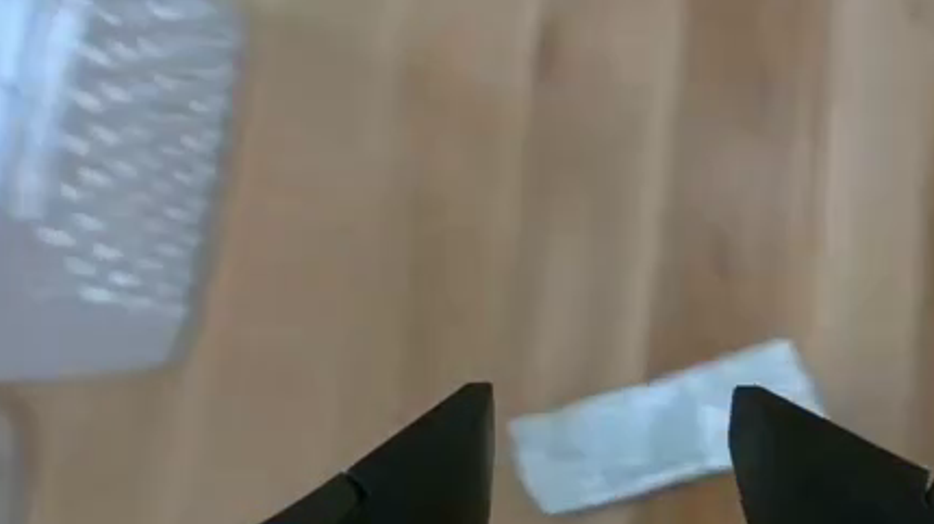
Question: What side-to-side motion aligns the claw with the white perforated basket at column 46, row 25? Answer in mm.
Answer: 117 mm left

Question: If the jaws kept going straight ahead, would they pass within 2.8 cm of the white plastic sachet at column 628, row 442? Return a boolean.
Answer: false

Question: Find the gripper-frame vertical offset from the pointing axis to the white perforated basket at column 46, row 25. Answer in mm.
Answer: 61 mm up

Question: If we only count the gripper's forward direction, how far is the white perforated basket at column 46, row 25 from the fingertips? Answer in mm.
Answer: 62 mm

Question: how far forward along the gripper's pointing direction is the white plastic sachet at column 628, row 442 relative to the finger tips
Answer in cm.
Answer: 7.2 cm

